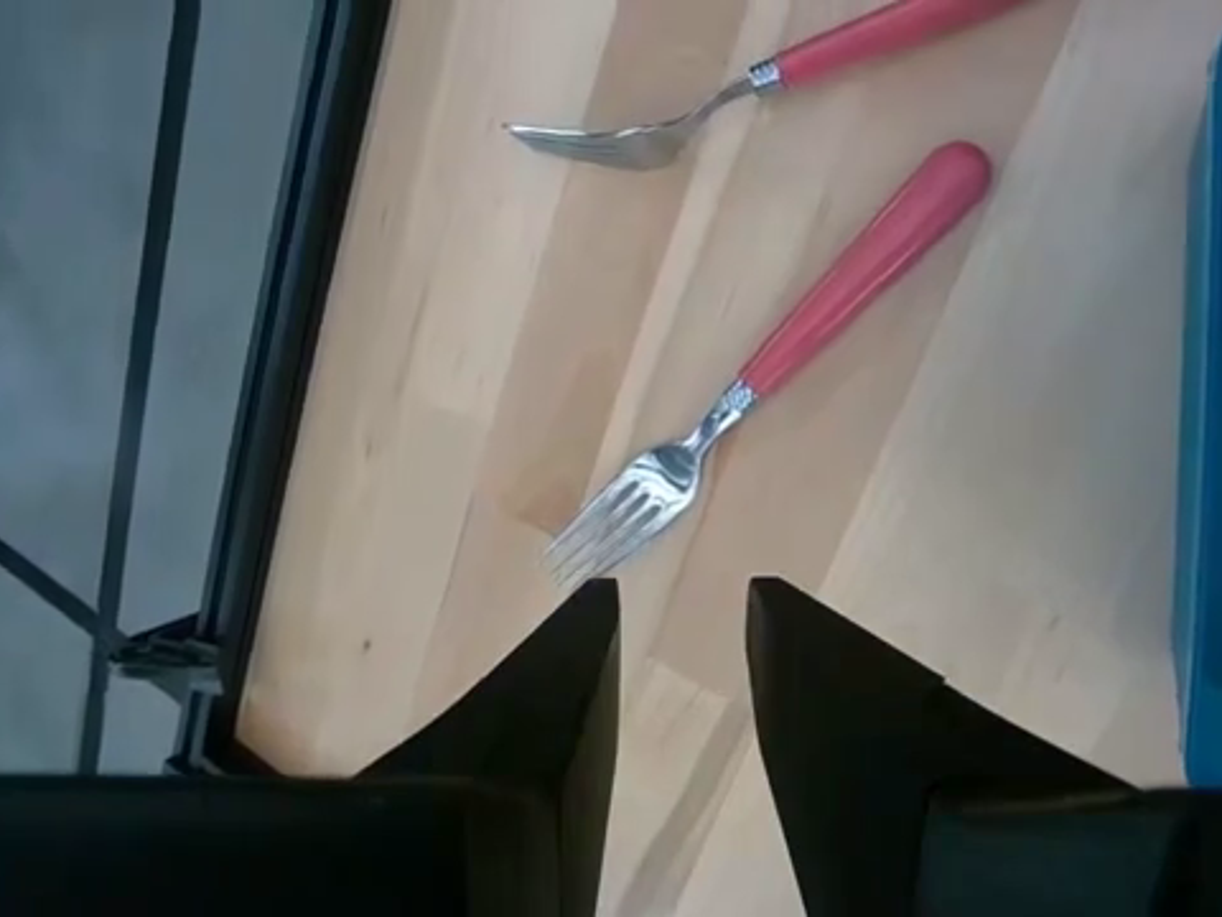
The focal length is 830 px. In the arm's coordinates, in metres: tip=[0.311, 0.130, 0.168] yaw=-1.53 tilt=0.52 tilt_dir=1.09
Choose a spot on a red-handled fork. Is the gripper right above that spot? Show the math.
Red-handled fork: pixel (803, 332)
Spot straight below the gripper: (880, 477)
Offset right in the picture: about -0.023 m
Offset up in the picture: about 0.047 m
Picture right, in the arm's axes = (cos(yaw), sin(yaw)) = (cos(-1.53), sin(-1.53)) = (0.041, -0.999)
Picture up, in the arm's axes = (-sin(yaw), cos(yaw)) = (0.999, 0.041)
Move = offset right * picture right + offset up * picture up = -0.023 * (0.041, -0.999) + 0.047 * (0.999, 0.041) = (0.046, 0.025) m
New position = tip + move = (0.311, 0.130) + (0.046, 0.025) = (0.357, 0.155) m
Length of the move = sqrt(0.046^2 + 0.025^2) = 0.052 m
Lined up (within 0.02 m)? 0.052 >= 0.02, so no
